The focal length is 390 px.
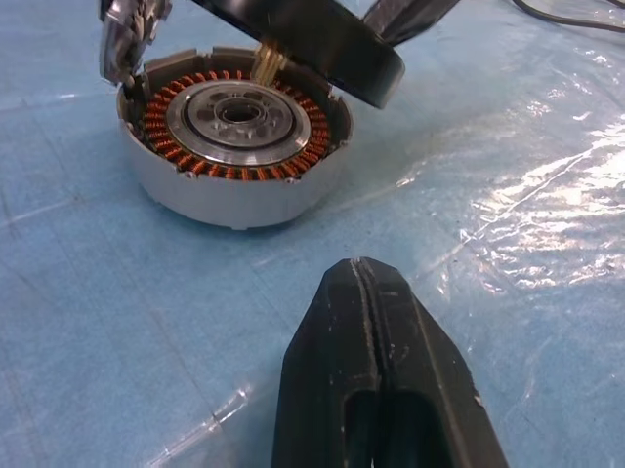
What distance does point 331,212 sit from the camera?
6.49 inches

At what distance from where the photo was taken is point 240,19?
0.096 meters

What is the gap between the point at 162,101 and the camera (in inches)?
5.81

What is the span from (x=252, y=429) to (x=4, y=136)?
0.155 metres

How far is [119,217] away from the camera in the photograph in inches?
5.56

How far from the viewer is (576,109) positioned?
27.6 centimetres

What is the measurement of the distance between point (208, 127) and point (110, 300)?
0.224 feet

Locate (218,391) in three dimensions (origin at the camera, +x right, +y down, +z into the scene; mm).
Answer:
(-28, 44, 111)

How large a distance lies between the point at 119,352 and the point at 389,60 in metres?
0.117

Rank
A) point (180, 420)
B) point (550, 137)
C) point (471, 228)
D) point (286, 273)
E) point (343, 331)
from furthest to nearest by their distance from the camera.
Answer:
point (550, 137), point (471, 228), point (286, 273), point (180, 420), point (343, 331)

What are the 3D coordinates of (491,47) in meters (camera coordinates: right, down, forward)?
(0.147, -0.160, 0.315)

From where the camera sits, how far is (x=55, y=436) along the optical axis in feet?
0.317

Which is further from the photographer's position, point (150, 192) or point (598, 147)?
point (598, 147)

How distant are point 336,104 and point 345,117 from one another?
0.035ft

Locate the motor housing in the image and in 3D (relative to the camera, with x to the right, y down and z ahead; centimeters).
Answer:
(234, 136), at (-2.9, -3.7, 14.0)

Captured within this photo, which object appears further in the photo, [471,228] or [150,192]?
[471,228]

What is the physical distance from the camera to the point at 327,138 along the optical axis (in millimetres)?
156

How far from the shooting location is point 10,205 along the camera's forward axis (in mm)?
136
